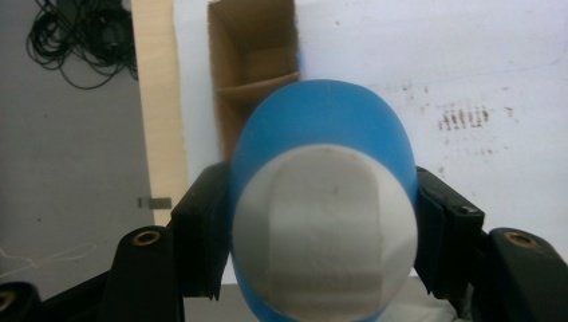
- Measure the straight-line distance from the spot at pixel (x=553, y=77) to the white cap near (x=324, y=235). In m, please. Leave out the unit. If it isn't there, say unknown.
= 0.541
